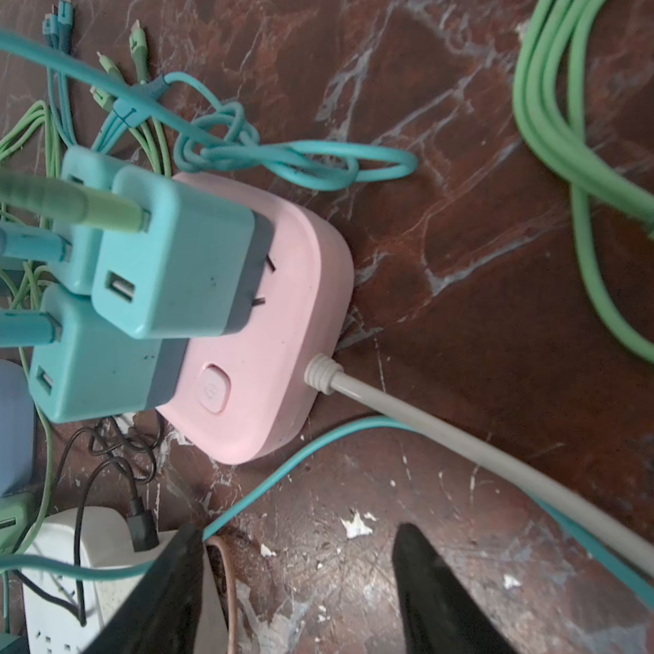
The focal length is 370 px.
1. To bring the teal plug located at (101,373) into the middle of the view after focusing on the button located at (214,382), should I tell the operator to pan right or left?
Left.
2. Which image direction, right or left, takes a centred tool away from the teal plug located at (101,373)?
Right.
